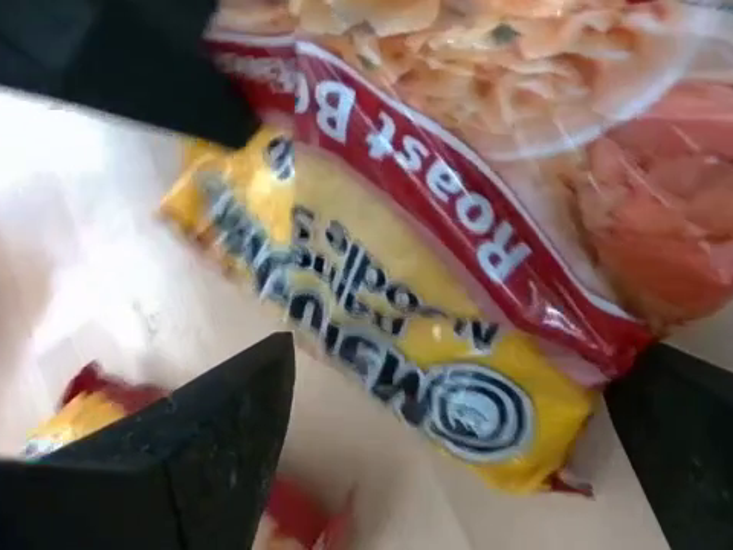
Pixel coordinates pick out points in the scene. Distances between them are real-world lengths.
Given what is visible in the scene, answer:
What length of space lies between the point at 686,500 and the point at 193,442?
2.86 inches

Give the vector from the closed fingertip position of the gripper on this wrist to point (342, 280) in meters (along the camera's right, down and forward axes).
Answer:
(-0.021, -0.018, -0.010)

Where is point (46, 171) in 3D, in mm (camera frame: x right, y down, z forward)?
(-133, -43, 211)

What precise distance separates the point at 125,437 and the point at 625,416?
0.268ft

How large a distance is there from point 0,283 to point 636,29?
0.845 feet

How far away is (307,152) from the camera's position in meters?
0.100

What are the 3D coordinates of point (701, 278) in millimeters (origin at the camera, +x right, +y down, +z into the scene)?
(49, 1, 70)

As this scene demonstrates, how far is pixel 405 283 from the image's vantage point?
9.2 cm

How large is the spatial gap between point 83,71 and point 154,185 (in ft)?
0.320

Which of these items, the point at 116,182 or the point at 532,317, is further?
the point at 116,182

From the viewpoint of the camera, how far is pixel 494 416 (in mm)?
87

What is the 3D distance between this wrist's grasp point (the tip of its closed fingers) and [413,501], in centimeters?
5.2

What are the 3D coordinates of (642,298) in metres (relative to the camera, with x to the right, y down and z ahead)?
(0.043, 0.004, 0.075)

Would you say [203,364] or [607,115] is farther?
[203,364]

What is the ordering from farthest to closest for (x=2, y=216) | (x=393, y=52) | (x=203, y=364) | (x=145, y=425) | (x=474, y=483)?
(x=2, y=216), (x=203, y=364), (x=474, y=483), (x=393, y=52), (x=145, y=425)

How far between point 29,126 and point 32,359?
99 millimetres

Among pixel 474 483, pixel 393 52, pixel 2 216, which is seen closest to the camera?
pixel 393 52

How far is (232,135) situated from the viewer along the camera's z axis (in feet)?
0.351

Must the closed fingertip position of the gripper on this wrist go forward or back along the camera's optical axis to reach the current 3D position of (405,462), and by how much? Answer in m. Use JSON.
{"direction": "forward", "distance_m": 0.029}

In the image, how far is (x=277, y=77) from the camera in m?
0.099

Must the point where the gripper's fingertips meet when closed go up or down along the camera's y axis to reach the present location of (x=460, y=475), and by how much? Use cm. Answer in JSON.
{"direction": "down", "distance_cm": 3.5}

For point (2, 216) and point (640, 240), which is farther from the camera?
point (2, 216)

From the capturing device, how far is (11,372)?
0.729ft

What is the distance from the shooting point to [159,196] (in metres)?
0.180

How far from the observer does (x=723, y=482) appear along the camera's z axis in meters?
0.065

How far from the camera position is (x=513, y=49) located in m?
0.081

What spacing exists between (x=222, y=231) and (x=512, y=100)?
0.073 m
